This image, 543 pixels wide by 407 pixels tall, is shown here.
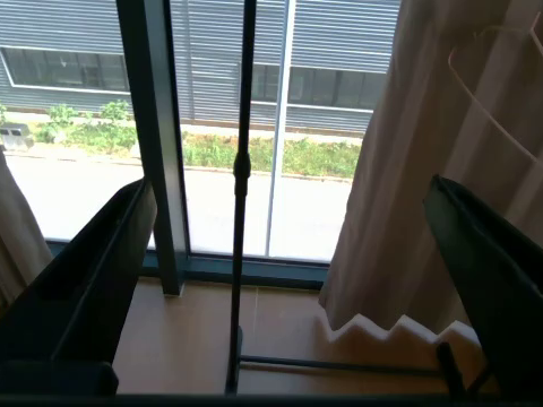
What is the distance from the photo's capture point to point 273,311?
144.2 centimetres

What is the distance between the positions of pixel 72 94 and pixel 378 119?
0.903 meters

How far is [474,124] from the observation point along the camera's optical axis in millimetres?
875

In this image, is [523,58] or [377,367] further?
[377,367]

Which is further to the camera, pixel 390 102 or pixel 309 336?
pixel 309 336

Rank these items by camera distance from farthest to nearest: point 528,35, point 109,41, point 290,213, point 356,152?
1. point 290,213
2. point 356,152
3. point 109,41
4. point 528,35

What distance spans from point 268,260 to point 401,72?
3.141ft

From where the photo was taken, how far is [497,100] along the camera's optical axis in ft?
2.755

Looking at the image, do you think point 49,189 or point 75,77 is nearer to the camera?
point 75,77

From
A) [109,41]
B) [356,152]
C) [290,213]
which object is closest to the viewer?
[109,41]

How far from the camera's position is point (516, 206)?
100.2 centimetres

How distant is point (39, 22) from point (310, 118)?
80.5 centimetres

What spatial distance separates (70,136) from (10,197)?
274mm

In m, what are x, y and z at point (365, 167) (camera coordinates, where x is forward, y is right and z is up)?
(0.974, 0.246, 0.093)

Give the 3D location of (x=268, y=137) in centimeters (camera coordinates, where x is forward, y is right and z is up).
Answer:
(121.0, -0.9, 21.5)

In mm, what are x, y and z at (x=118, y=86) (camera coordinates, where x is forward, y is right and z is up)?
(1102, -458, 351)

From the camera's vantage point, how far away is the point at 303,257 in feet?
5.077

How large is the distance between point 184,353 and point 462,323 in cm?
103.6

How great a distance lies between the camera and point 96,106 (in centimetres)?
114.4

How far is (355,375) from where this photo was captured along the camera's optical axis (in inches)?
50.02

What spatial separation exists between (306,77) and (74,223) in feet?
3.485

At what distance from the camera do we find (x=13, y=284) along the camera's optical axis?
4.004 ft

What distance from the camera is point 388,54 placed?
1.018 m
